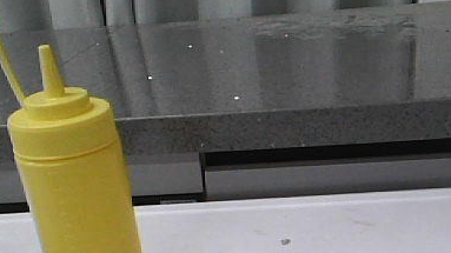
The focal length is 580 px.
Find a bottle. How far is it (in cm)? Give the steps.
Location: (64, 134)
Edge pixels: (24, 187), (123, 160)
Size in the image = sqrt((123 - 24)**2 + (187 - 160)**2) = 103 px
Real size ~ 6.0 cm
Distance from the camera = focal length * real size / size in the image = 580 * 6.0 / 103 = 33.8 cm
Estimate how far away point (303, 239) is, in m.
0.522
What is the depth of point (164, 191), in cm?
61.6
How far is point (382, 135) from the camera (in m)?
0.559
